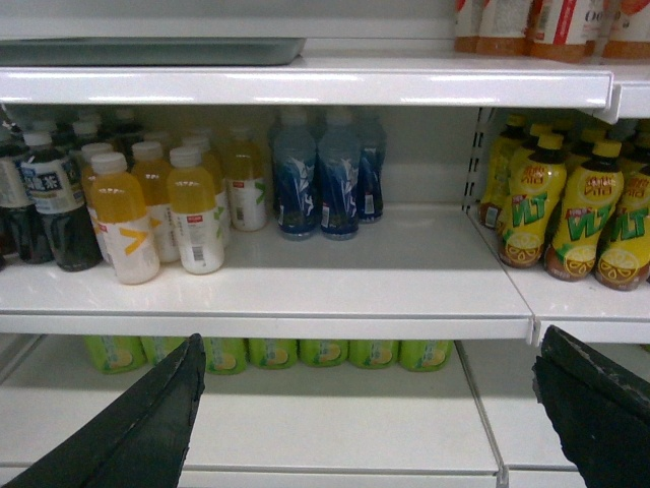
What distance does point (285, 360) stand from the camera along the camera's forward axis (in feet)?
2.594

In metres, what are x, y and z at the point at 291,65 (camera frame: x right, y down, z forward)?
(-0.041, -0.191, 0.415)

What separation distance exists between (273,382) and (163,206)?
0.389 m

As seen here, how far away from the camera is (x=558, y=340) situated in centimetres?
9.4

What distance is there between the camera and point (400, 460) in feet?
2.124

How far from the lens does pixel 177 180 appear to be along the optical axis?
0.562 m

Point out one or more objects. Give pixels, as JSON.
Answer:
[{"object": "top shelf", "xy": [335, 85]}, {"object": "silver tray", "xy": [152, 51]}]

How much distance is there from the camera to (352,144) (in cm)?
66.7

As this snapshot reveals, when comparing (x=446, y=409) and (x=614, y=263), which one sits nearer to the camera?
(x=614, y=263)

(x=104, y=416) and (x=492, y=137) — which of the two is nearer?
(x=104, y=416)

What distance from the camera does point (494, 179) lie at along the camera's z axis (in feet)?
2.406

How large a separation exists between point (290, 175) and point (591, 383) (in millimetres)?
622

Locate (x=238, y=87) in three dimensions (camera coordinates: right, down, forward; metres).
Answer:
(-0.091, -0.159, 0.394)

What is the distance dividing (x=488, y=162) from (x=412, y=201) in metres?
0.163

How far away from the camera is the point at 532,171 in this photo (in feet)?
1.884

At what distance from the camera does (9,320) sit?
21.73 inches

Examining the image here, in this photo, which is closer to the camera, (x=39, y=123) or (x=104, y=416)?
(x=104, y=416)

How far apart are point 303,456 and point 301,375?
0.553 feet
